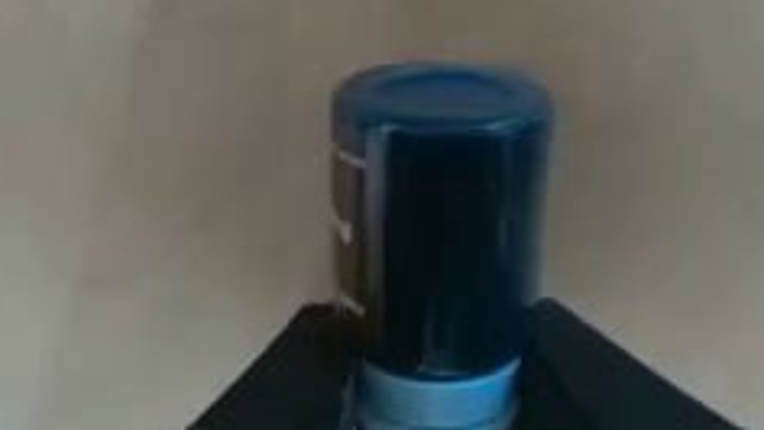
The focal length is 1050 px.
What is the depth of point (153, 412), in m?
0.121
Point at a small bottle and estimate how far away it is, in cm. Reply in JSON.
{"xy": [441, 127], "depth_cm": 8.2}
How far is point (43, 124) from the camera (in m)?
0.109
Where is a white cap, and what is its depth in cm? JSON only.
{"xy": [435, 425], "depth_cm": 8.9}
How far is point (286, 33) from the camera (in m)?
0.106
